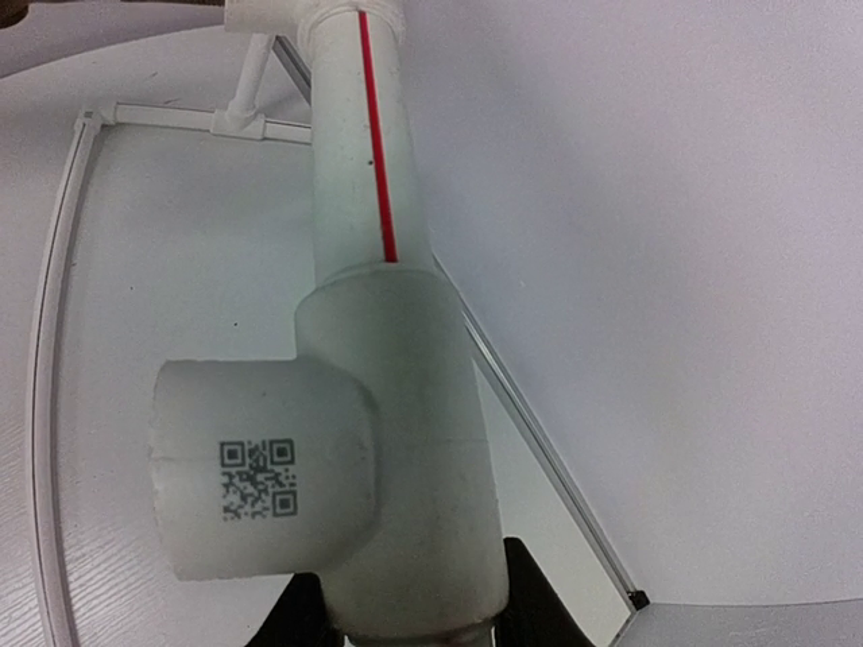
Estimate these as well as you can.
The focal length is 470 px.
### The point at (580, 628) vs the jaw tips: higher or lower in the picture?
Lower.

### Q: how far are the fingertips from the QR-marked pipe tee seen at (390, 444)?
About 0.043 metres.

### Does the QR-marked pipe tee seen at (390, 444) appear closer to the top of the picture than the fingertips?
Yes.

